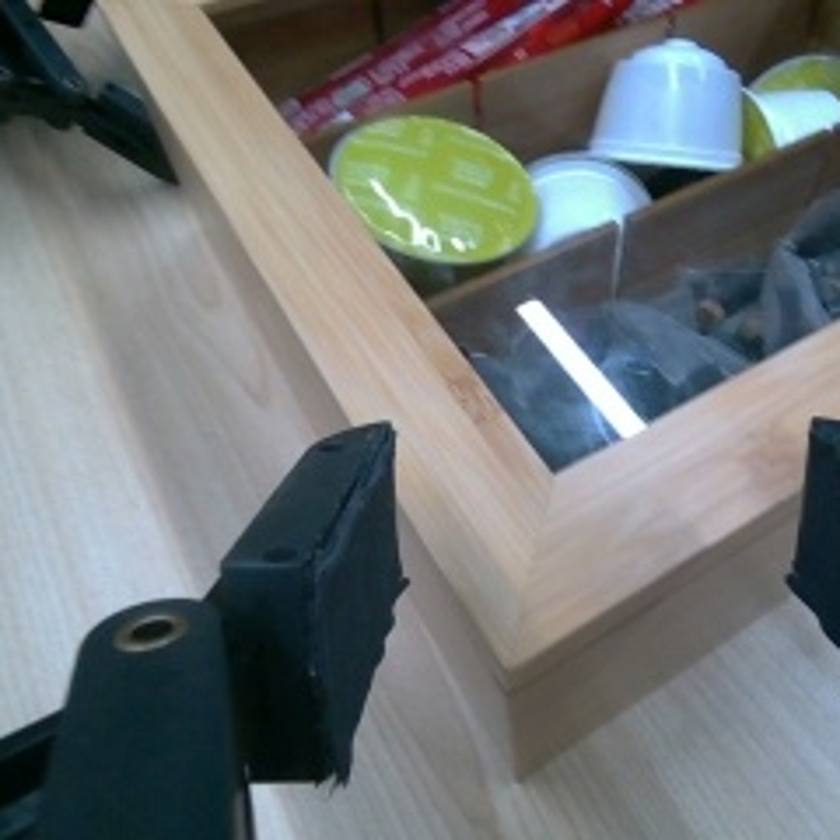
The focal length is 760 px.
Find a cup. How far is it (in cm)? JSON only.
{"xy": [673, 96], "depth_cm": 21.3}
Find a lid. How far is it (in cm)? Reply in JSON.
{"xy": [435, 183], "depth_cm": 19.2}
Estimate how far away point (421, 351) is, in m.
0.146
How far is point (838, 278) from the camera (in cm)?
21.0
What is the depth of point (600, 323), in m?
0.175
